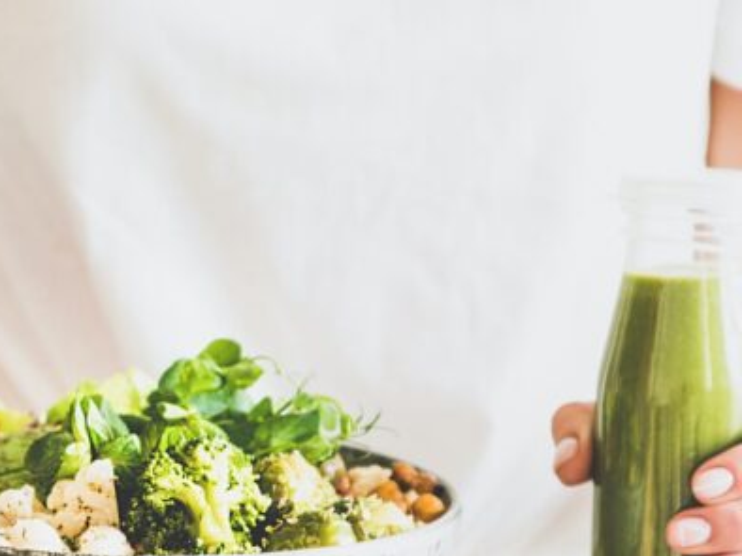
How far is the salad at (159, 470) from me, looking through this camera? Answer: 29.8 in.
The broccoli floret at (194, 492) width? Answer: 1.8 in.
